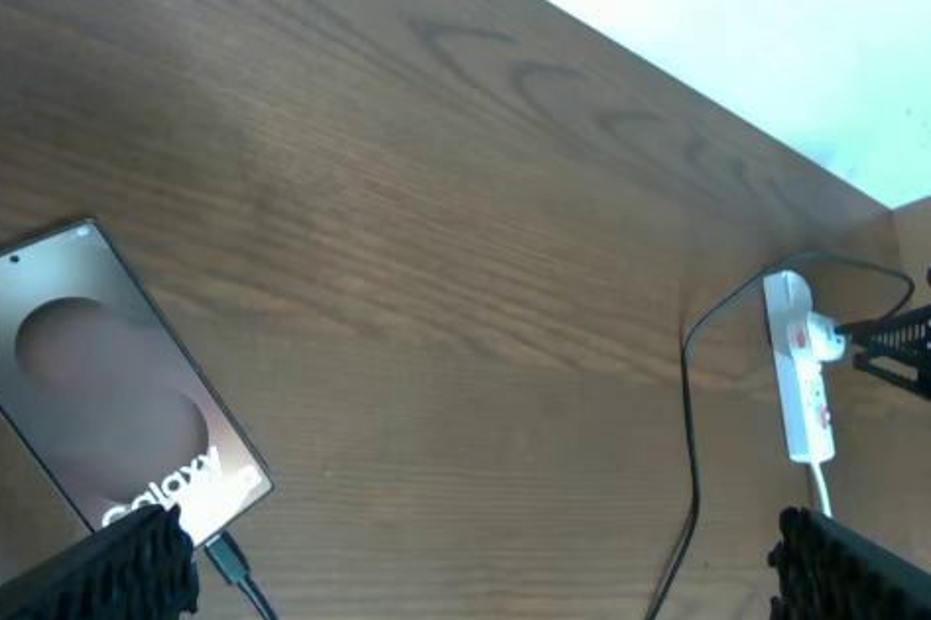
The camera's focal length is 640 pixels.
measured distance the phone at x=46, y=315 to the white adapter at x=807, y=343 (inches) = 25
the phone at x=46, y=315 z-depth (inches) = 11
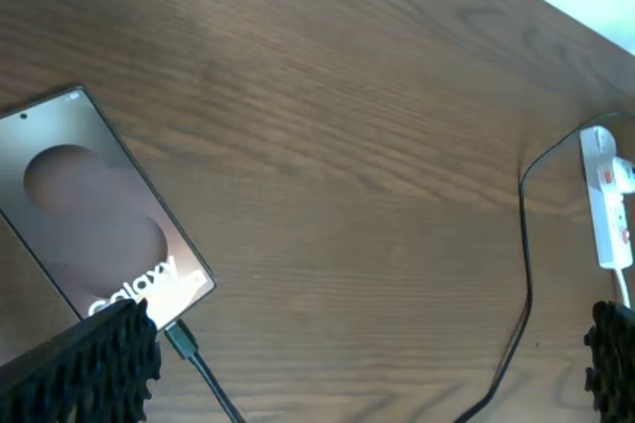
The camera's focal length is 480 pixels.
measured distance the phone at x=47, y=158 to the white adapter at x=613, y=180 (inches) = 25
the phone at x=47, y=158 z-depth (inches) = 11
